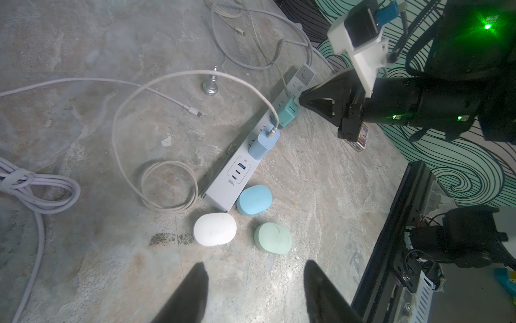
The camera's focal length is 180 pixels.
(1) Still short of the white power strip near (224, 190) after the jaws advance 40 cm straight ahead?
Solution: no
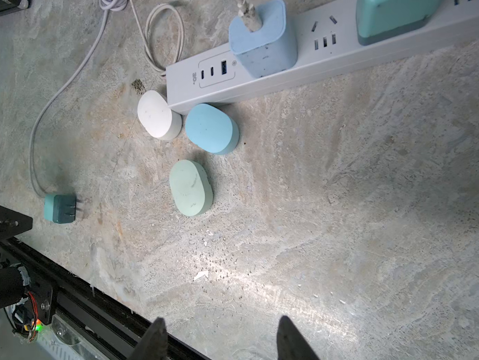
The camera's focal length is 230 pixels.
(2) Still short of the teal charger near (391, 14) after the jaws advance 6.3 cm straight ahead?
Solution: yes
